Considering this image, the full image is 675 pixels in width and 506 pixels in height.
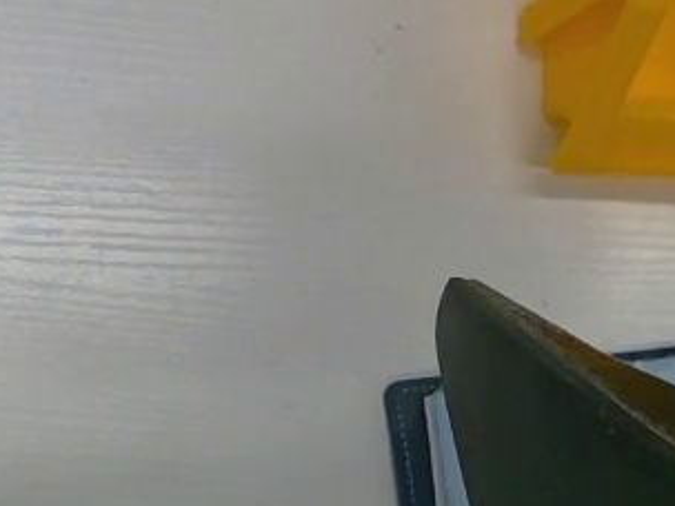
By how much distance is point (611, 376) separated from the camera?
0.11 metres

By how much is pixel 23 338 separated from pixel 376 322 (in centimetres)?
11.5

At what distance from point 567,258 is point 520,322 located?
0.23 m

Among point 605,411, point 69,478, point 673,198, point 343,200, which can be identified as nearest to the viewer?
point 605,411

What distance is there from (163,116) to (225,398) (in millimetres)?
94

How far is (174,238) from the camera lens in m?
0.31

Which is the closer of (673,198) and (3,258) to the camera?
(3,258)

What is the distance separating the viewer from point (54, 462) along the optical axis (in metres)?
0.29

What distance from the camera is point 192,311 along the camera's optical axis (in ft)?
1.01

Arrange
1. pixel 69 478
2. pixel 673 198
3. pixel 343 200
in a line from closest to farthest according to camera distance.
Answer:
pixel 69 478, pixel 343 200, pixel 673 198

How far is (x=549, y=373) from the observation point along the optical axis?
10.6 cm

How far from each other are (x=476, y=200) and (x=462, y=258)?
0.068ft

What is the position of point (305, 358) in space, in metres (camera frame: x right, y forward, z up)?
(-0.011, 0.318, -0.034)

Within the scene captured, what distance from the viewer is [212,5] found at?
0.32 m

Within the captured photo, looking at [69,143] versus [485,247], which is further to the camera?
[485,247]

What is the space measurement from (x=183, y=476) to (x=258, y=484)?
2.4 cm

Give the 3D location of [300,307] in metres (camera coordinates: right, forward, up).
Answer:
(-0.013, 0.319, -0.018)

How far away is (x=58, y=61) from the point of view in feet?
1.00

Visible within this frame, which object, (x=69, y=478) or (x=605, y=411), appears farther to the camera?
(x=69, y=478)

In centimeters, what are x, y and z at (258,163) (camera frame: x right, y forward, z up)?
(-2.7, 32.0, 3.0)

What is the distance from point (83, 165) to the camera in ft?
1.00

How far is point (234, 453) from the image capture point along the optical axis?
308 millimetres
